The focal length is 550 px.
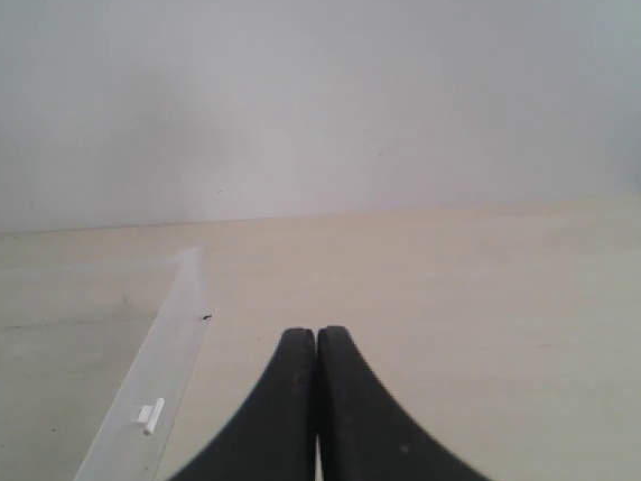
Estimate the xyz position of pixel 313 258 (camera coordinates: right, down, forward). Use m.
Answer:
(-0.008, 0.020, 0.622)

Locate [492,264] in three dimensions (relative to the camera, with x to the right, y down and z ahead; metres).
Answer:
(0.182, 0.025, 0.593)

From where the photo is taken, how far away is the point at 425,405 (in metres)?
0.41

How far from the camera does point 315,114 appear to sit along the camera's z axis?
66.1cm

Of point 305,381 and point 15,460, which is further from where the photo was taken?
point 15,460

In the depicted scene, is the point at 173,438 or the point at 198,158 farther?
the point at 198,158

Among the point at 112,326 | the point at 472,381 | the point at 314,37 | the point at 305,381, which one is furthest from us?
the point at 314,37

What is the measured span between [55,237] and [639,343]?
0.65 meters

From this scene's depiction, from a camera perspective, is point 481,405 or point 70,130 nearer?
point 481,405

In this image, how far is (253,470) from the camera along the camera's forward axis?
0.227 feet

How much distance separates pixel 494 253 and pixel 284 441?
0.57m

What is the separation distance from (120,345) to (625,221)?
58.2 cm

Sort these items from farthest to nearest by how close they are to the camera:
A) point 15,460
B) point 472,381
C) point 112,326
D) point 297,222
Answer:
point 297,222, point 112,326, point 472,381, point 15,460

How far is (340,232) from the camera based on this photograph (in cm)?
68.2

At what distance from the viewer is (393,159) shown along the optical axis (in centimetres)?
69.4

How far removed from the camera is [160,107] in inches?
25.59

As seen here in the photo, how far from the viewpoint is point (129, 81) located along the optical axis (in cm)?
63.3

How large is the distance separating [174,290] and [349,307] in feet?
0.56

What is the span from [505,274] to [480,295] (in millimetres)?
51

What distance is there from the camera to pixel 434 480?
0.217ft

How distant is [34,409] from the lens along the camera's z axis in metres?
0.42

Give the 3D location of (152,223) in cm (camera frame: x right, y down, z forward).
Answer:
(-22.2, -2.2, 72.8)

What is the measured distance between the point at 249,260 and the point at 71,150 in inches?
10.53
